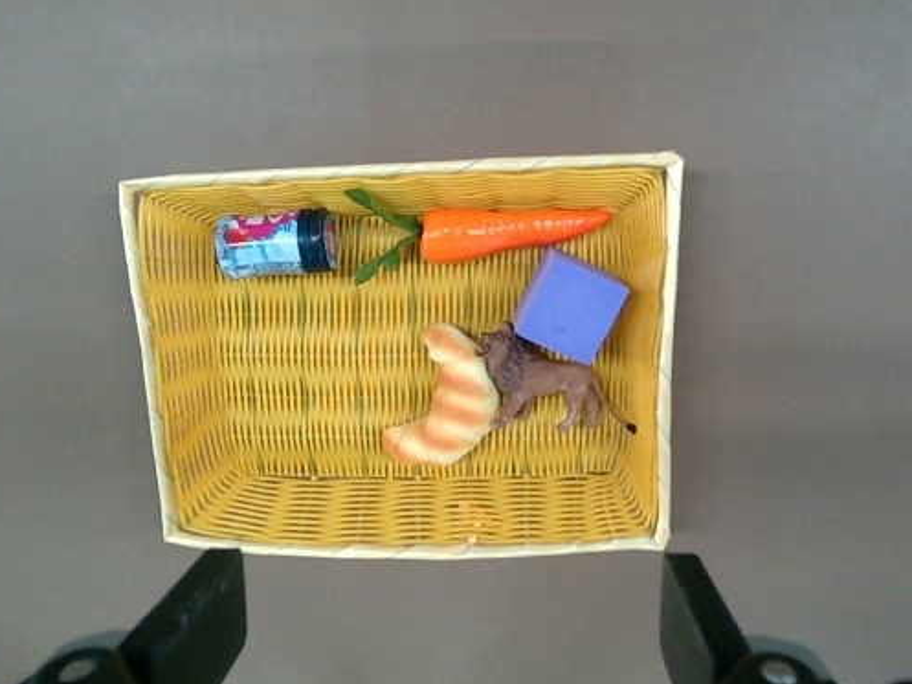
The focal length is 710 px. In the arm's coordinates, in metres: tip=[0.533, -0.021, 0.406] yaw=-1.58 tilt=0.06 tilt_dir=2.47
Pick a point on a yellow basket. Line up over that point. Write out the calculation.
Yellow basket: pixel (399, 169)
Where the gripper would land: (508, 301)
Error right in the picture ≈ -0.071 m
Error up in the picture ≈ 0.101 m
Picture right, in the arm's axes = (cos(yaw), sin(yaw)) = (cos(-1.58), sin(-1.58)) = (-0.009, -1.000)
Picture up, in the arm's axes = (-sin(yaw), cos(yaw)) = (1.000, -0.009)
Move = error right × picture right + error up × picture up = -0.071 × (-0.009, -1.000) + 0.101 × (1.000, -0.009) = (0.102, 0.070) m
New position = tip + move = (0.533, -0.021) + (0.102, 0.070) = (0.635, 0.049) m
Length of the move = √(0.102² + 0.070²) = 0.124 m
Lined up to begin with (within 0.02 m)? 0.124 ≥ 0.02, so no
